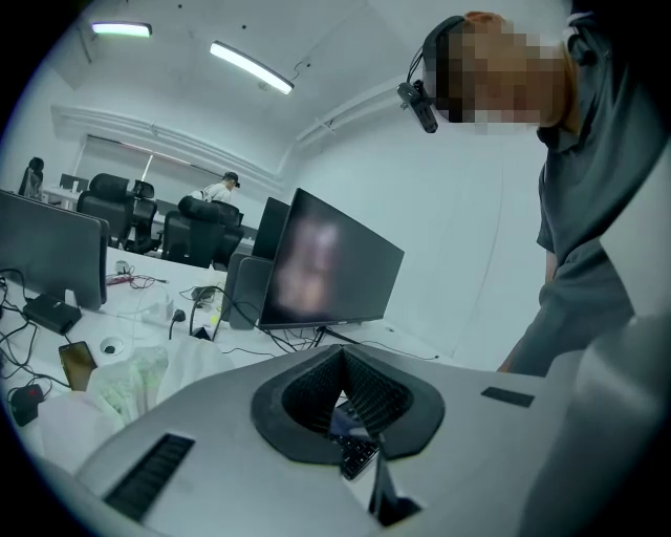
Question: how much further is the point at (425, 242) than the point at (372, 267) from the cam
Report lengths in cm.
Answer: 44.0 cm

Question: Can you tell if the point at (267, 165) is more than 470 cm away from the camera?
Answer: No

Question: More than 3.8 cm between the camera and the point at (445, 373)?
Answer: Yes

